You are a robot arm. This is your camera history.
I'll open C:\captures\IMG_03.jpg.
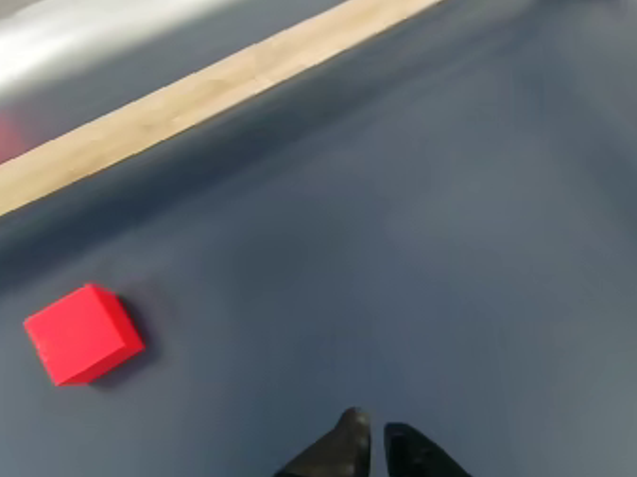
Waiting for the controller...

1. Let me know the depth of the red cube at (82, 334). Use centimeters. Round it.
18
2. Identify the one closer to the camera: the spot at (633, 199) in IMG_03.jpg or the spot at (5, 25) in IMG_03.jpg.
spot at (5, 25) in IMG_03.jpg
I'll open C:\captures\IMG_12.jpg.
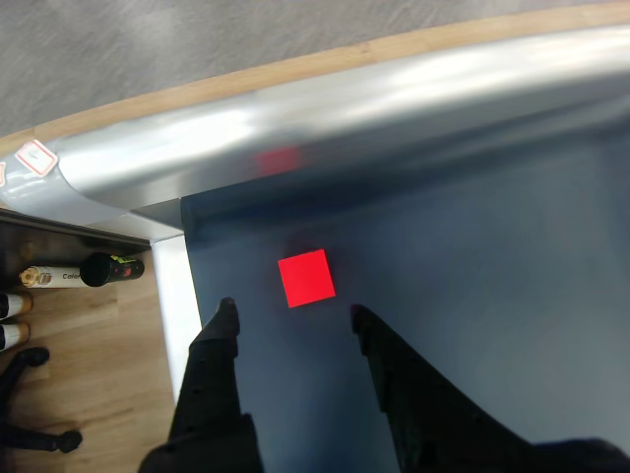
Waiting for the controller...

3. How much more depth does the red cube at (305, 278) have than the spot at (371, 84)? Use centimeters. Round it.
5
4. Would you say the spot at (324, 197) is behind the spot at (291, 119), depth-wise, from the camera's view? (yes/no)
Yes
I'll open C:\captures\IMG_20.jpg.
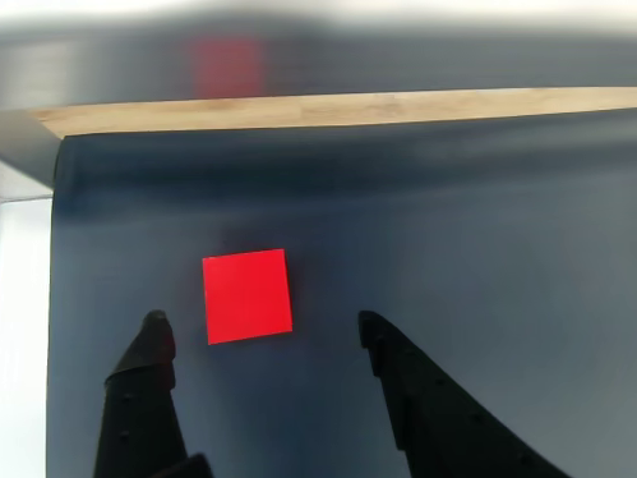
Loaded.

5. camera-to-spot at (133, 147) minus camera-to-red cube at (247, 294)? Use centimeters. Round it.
3
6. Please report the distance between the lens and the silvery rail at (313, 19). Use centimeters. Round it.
7
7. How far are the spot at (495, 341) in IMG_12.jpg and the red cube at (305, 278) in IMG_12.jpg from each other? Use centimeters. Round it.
15
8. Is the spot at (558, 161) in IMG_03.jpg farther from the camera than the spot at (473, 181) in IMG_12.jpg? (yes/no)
Yes
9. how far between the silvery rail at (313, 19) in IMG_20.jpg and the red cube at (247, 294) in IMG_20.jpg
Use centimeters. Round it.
9
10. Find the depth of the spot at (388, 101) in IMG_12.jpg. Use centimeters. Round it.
10
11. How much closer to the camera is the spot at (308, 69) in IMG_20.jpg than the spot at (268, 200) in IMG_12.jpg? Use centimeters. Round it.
11
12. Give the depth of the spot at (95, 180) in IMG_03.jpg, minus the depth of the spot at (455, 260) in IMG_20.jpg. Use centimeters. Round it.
7
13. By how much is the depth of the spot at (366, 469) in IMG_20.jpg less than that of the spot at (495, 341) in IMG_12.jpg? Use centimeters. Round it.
4
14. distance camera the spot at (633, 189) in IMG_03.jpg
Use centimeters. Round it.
26
